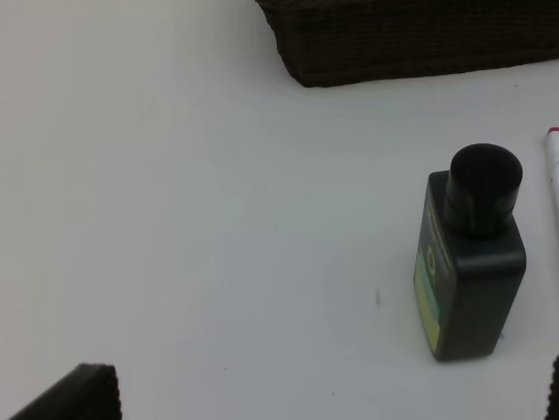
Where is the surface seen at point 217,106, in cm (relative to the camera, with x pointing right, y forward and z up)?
(-5.0, 55.0, 8.4)

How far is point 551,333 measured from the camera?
41.0cm

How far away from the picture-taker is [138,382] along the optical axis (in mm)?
414

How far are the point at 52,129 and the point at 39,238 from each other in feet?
0.351

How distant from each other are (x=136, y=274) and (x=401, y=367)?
18.7cm

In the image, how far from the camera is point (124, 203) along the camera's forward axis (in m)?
0.499

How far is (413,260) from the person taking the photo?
44.9 cm

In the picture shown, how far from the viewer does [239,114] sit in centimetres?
54.3

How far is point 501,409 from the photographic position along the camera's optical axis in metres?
0.384

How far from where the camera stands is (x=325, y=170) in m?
0.502

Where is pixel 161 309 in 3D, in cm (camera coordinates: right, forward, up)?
(-7.7, 44.4, -6.5)

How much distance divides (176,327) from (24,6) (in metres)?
0.383

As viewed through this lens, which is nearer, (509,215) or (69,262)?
(509,215)

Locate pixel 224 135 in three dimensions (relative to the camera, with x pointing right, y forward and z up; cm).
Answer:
(-4.3, 53.1, 5.8)

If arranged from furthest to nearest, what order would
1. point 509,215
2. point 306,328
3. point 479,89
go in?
point 479,89 → point 306,328 → point 509,215

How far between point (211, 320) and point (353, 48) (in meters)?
0.233

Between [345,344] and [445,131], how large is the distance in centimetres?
19.4

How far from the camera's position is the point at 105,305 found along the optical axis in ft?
1.475

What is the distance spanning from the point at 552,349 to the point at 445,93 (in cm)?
22.5

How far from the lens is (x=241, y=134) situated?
53.0 centimetres

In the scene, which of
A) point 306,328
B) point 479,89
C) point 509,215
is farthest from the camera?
point 479,89

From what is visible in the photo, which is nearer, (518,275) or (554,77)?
(518,275)

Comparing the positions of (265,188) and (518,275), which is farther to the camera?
(265,188)
